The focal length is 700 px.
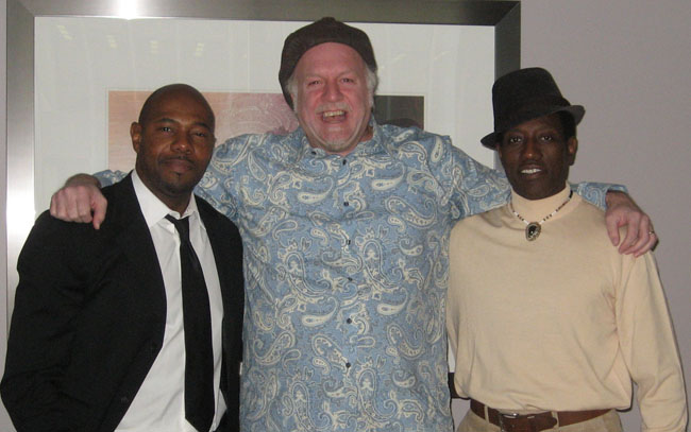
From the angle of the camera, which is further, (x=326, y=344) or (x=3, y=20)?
(x=3, y=20)

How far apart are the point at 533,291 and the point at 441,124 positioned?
677 millimetres

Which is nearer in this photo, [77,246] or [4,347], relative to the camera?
[77,246]

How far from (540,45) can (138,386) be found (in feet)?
5.12

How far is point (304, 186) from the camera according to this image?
71.3 inches

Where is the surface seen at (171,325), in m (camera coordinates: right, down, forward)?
(-0.40, 0.25, 1.61)

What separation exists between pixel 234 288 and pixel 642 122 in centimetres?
141

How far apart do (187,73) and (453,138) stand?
0.82 metres

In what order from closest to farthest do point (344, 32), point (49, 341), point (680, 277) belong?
point (49, 341) → point (344, 32) → point (680, 277)

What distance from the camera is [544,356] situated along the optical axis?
1.65m

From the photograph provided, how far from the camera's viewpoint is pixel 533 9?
2195 millimetres

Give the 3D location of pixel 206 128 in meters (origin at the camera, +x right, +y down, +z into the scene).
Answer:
(-0.34, -0.21, 1.71)

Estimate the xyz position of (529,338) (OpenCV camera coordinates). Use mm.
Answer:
(439, 291, 1660)

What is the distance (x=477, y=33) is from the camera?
2148 mm

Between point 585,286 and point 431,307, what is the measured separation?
0.39 m

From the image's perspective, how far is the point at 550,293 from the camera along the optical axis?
5.46 feet

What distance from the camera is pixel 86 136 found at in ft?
6.66

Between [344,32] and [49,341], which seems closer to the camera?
[49,341]

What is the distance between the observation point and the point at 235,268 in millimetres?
1824

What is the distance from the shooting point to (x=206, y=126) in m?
1.71

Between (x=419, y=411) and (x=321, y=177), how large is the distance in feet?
2.09

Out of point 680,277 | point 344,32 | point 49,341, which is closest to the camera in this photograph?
point 49,341

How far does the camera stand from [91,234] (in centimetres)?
157
